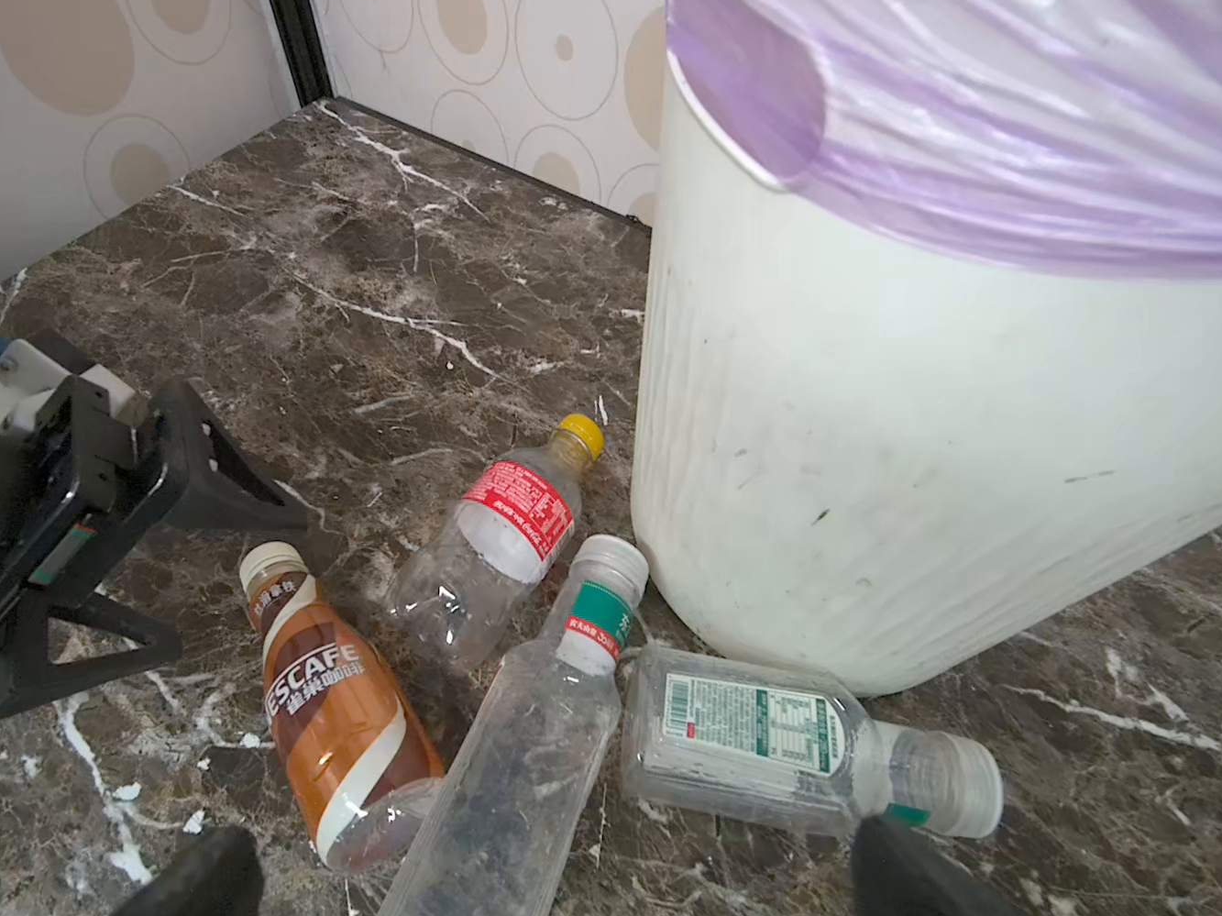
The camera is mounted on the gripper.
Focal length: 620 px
On a slide of this picture viewed from its printed side, which way from the brown-orange plastic bottle at (357, 752) is the white cap at (601, 549), left or right? Right.
After a quarter turn counterclockwise, is the white cap at (601, 549) above or below the brown-orange plastic bottle at (357, 752)? Above.
